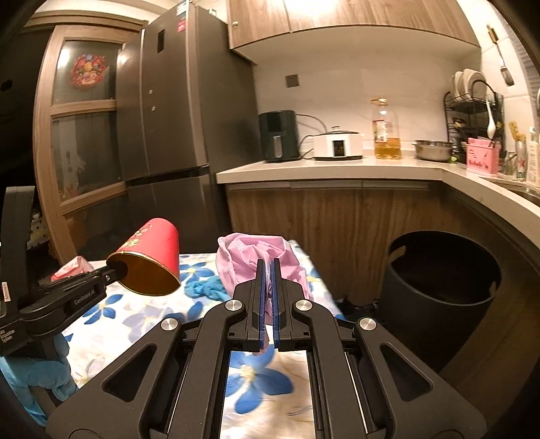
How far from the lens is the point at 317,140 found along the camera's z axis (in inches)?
39.08

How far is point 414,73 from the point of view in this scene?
821 millimetres

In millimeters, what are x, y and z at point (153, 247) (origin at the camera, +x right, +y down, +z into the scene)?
(-115, 33, 182)

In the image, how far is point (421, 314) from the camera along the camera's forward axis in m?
0.18

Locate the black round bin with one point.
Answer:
(442, 280)

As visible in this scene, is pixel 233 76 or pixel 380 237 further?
pixel 233 76

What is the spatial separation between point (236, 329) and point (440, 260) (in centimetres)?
43.9

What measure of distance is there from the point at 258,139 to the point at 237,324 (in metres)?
1.38

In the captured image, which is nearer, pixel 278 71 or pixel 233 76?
pixel 233 76

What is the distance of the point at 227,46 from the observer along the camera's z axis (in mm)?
892

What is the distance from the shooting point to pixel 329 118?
1.16m

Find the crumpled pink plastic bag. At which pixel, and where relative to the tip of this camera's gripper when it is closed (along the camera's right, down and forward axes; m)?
[260,257], offset (-0.006, -0.008, 0.007)

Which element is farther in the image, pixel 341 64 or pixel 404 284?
pixel 341 64

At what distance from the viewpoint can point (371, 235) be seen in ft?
2.55

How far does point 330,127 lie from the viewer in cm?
118.0

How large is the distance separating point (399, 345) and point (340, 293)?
38.89 inches

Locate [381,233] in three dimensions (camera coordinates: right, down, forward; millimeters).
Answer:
(473, 76, 754)

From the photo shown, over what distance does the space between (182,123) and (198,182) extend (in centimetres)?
28.0

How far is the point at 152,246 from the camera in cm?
18.3
